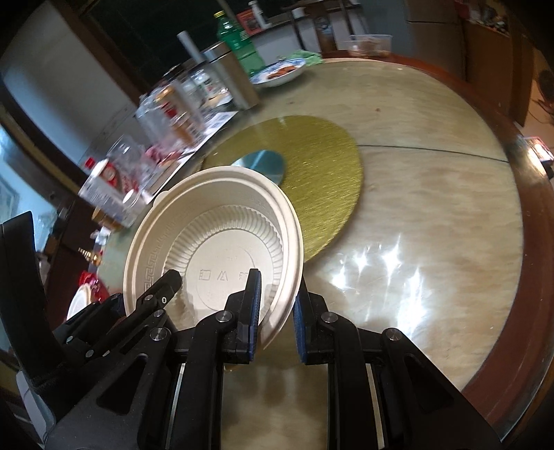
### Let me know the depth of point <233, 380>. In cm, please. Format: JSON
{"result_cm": 19.3}

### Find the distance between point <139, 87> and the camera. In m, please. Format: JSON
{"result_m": 1.082}

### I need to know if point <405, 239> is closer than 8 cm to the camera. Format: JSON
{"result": false}

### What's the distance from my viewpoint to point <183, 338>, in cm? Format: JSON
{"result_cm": 7.1}

